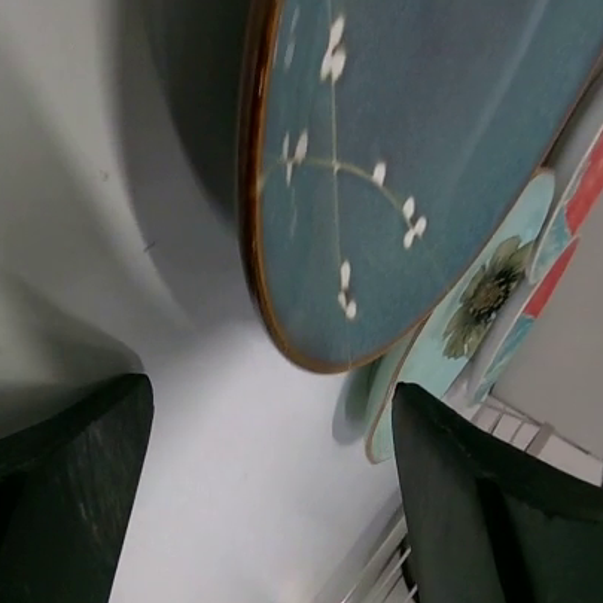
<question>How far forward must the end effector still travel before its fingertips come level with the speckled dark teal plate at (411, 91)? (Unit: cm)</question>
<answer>7.5</answer>
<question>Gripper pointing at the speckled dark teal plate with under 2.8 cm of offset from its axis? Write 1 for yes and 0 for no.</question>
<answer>0</answer>
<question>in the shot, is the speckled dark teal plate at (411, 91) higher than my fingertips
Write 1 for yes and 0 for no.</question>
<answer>1</answer>
